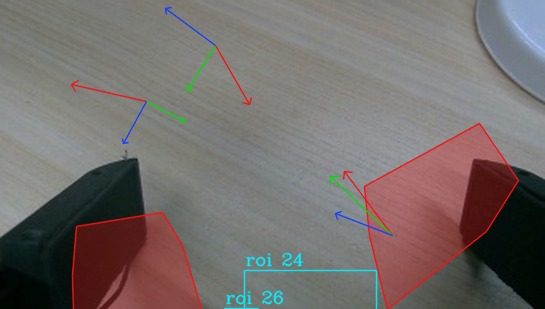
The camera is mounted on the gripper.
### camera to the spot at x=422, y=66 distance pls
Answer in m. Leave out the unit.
0.125

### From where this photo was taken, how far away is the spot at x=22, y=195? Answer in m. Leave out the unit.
0.102

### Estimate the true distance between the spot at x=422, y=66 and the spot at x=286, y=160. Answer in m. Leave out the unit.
0.064

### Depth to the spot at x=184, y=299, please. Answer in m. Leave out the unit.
0.090

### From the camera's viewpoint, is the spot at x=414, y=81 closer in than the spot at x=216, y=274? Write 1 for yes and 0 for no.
0

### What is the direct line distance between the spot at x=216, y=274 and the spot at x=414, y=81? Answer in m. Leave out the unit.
0.092

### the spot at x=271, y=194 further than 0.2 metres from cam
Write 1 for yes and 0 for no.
0

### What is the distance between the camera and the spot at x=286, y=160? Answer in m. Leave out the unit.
0.108

